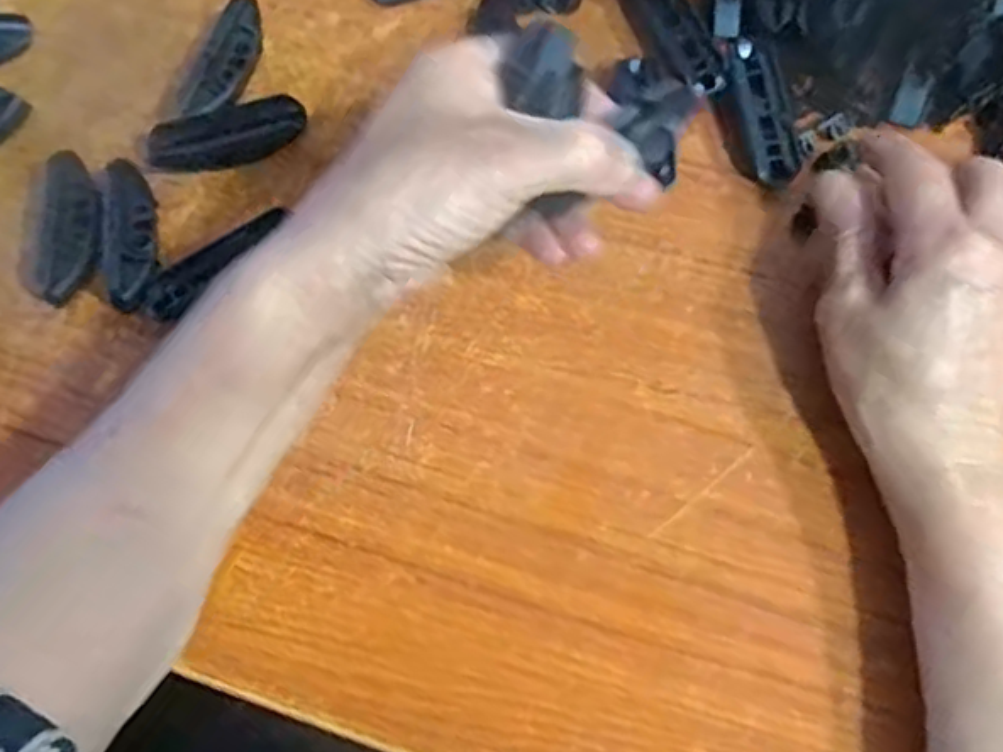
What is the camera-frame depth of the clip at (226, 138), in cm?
43.6
